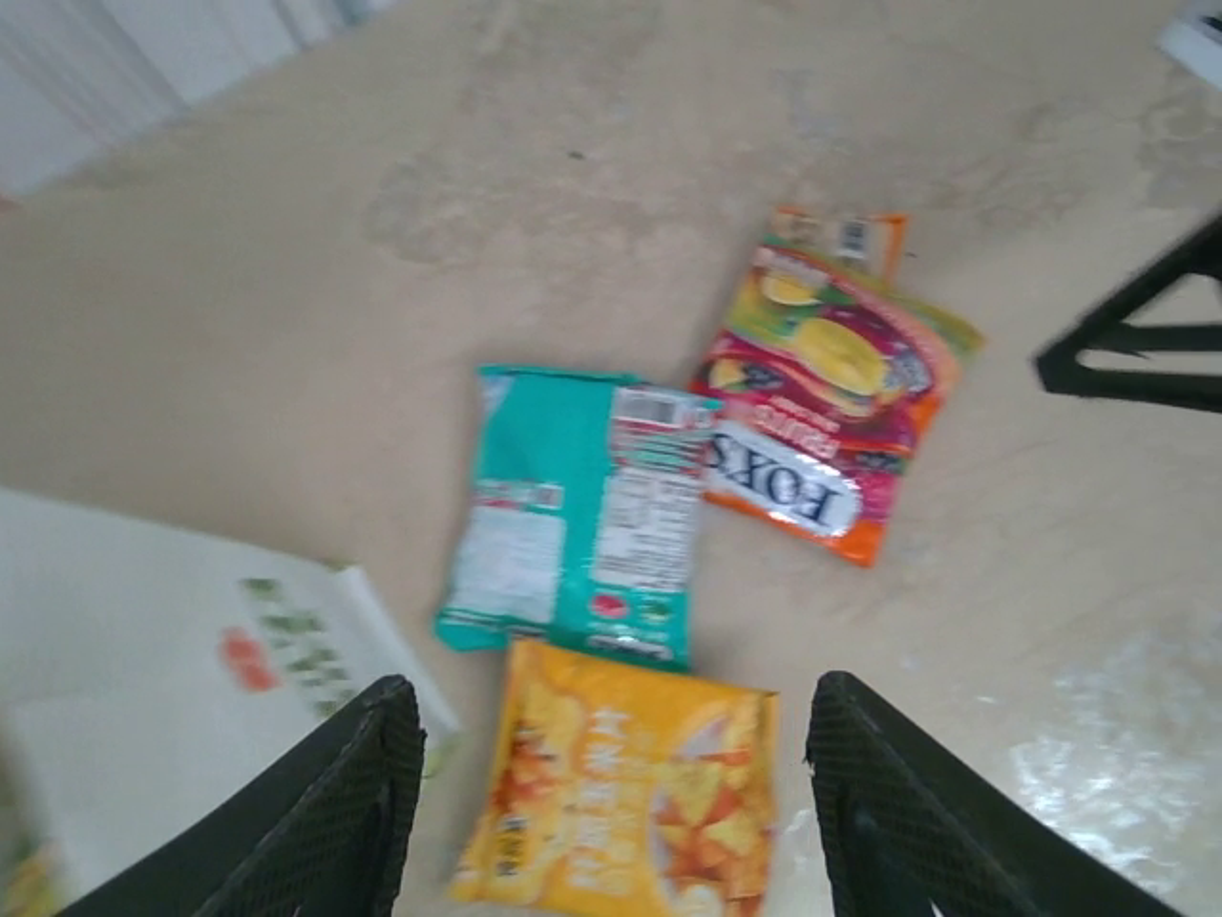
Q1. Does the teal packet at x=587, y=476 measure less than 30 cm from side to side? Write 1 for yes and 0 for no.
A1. 1

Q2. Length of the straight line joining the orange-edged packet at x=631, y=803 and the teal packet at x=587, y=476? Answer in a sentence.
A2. The segment joining the orange-edged packet at x=631, y=803 and the teal packet at x=587, y=476 has a length of 16.0 cm.

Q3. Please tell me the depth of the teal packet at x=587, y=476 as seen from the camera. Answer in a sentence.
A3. The teal packet at x=587, y=476 has a depth from the camera of 38.1 cm.

